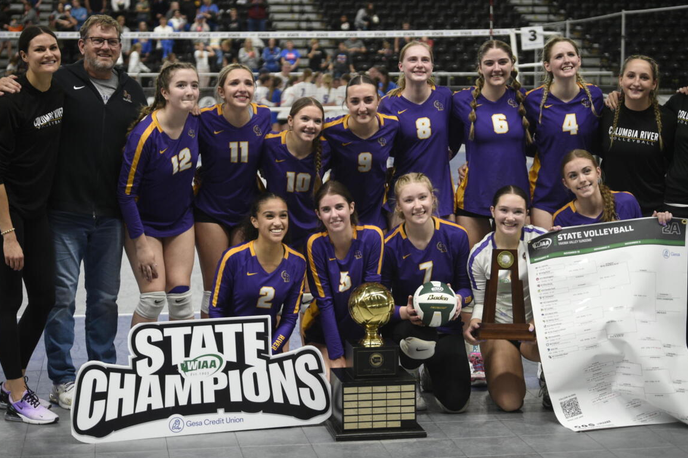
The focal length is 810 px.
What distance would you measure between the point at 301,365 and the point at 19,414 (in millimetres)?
1318

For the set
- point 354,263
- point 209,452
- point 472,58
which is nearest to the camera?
point 209,452

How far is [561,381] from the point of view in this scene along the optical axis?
381 cm

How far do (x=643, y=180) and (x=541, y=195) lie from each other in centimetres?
54

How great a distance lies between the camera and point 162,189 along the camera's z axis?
412 cm

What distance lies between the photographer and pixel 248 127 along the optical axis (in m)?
4.36

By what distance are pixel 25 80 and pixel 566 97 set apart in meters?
2.84

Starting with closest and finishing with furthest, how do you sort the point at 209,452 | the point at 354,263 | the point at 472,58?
the point at 209,452 < the point at 354,263 < the point at 472,58

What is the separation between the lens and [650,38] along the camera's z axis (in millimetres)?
16184

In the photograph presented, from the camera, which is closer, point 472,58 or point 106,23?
point 106,23

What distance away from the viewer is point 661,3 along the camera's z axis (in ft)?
65.3

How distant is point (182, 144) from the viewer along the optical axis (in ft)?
13.6

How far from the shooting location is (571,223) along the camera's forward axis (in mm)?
4185

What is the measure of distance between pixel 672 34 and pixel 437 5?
546 centimetres

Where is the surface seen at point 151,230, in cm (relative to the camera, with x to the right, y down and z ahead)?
(-99, 1, 416)

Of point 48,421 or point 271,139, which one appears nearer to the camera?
point 48,421

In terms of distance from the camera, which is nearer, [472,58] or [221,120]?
[221,120]

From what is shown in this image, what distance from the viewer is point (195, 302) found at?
236 inches

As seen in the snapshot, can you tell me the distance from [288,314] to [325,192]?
644 millimetres

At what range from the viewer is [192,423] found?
3644 mm

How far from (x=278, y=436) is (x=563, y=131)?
2.29 meters

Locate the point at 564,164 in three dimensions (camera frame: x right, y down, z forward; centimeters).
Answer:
(112, -33, 415)

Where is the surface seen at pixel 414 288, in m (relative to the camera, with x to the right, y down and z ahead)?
(0.36, 0.31, 4.21)
